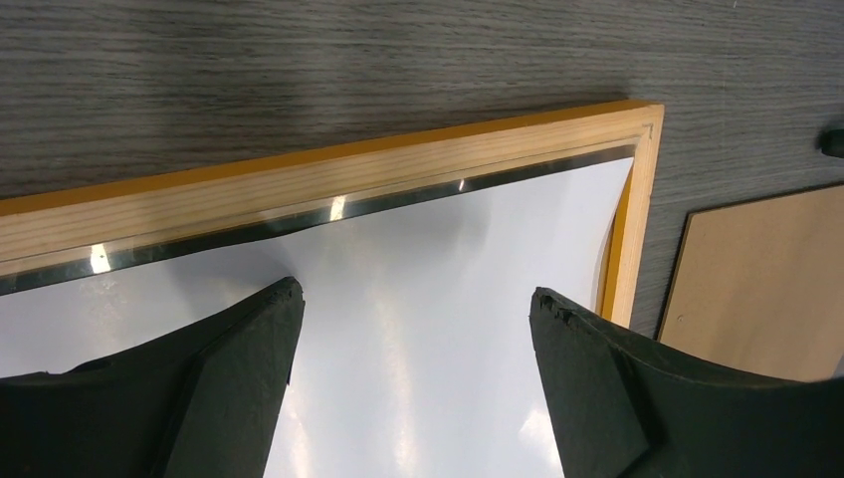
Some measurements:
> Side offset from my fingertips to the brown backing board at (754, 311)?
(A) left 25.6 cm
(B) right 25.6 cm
(B) right 25.6 cm
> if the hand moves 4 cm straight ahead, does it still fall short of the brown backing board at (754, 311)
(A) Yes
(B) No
(A) Yes
